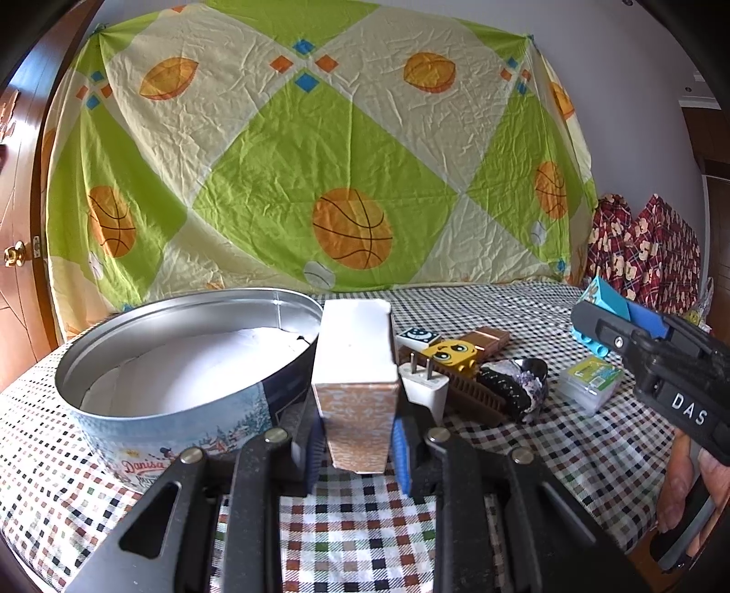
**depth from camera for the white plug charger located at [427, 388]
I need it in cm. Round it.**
17 centimeters

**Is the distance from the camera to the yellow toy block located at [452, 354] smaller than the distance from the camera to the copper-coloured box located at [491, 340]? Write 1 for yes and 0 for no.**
1

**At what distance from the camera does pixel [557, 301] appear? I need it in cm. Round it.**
50 centimeters

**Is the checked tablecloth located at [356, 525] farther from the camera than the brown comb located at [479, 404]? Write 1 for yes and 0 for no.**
0

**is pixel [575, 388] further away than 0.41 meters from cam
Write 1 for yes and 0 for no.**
0

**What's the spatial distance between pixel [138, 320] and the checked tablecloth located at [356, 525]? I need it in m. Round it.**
0.33 meters

